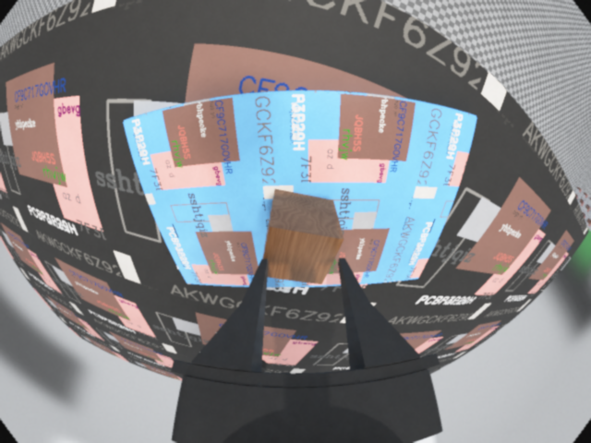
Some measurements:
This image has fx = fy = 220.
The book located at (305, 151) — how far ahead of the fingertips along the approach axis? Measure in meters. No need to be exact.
Looks like 0.04 meters.

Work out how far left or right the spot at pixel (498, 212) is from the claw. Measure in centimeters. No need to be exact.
21 centimeters to the right, more or less.

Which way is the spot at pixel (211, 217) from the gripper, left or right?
Pretty sure it's left.

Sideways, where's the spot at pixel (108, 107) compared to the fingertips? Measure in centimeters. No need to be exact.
About 15 centimeters to the left, I think.

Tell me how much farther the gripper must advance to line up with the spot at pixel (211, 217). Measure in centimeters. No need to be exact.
Estimated 4 centimeters.

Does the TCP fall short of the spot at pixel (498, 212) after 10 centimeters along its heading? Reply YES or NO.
NO

